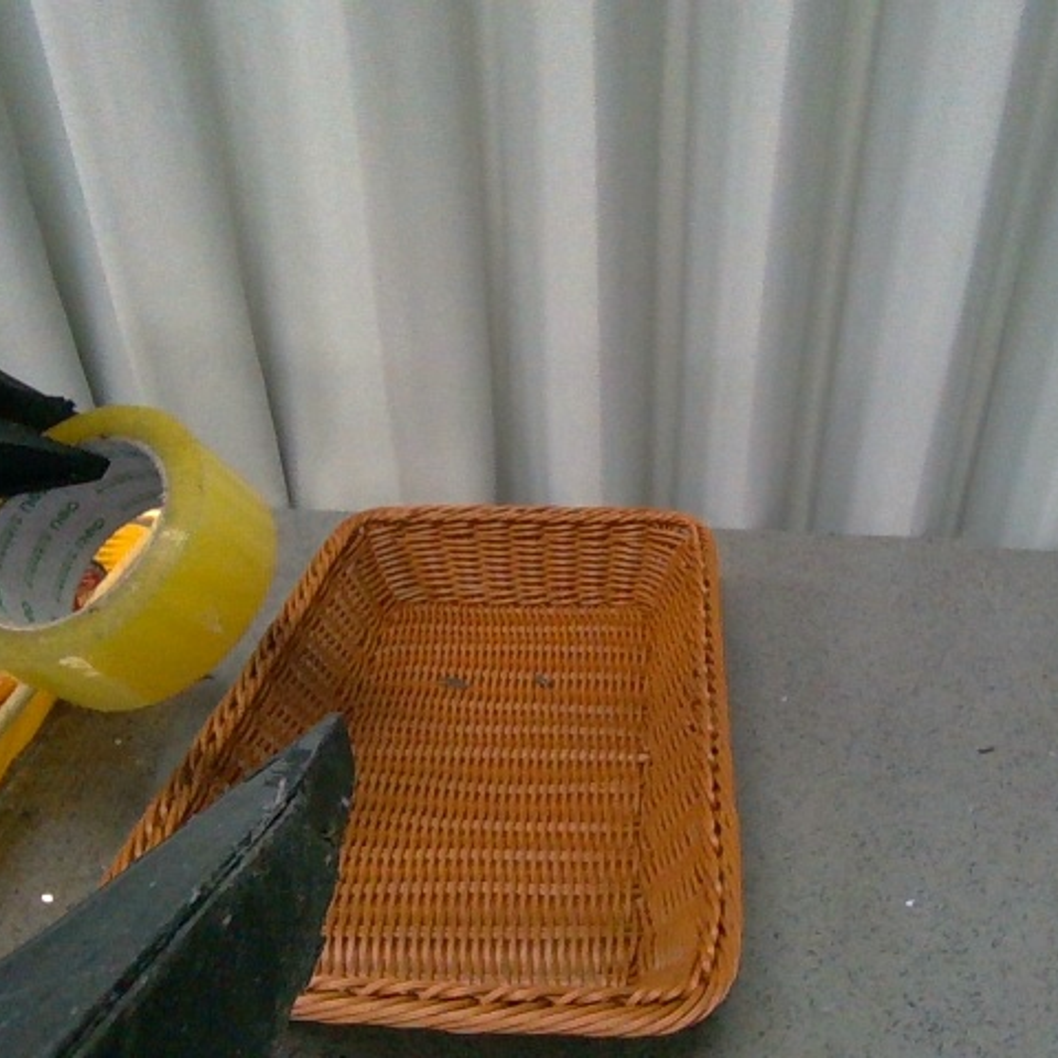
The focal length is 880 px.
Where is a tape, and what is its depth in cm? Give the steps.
Position in the image: (190, 594)
Opposite edges: (5, 672), (219, 458)
Apparent size = sqrt((219 - 5)^2 + (672 - 458)^2) = 303 px
True size: about 10.4 cm
Depth = focal length * true size / apparent size = 880 * 10.4 / 303 = 30.2 cm
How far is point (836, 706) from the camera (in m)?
0.523
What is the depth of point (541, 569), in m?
0.588
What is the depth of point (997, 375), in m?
0.672
